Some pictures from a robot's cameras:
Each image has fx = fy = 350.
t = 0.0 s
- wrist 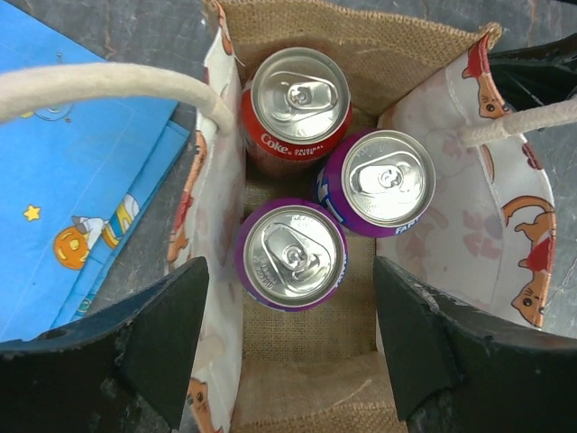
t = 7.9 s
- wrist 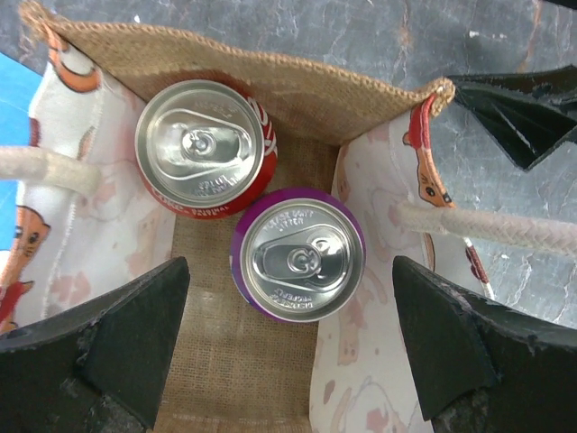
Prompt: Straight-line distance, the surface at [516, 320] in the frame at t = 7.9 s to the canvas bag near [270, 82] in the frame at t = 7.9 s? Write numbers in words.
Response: Eleven centimetres.

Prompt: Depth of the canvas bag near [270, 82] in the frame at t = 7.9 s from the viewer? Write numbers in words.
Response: Thirteen centimetres.

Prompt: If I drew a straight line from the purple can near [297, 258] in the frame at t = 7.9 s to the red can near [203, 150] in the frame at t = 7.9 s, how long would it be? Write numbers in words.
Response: Six centimetres.

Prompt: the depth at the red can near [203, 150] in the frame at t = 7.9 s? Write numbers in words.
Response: Fifteen centimetres.

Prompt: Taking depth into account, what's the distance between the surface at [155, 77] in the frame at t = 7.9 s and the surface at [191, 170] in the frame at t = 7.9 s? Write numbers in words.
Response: Four centimetres.

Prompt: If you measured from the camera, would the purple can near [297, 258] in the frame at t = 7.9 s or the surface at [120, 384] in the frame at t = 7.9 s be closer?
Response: The surface at [120, 384] in the frame at t = 7.9 s.

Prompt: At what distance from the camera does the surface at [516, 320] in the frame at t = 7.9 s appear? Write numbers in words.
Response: Eight centimetres.

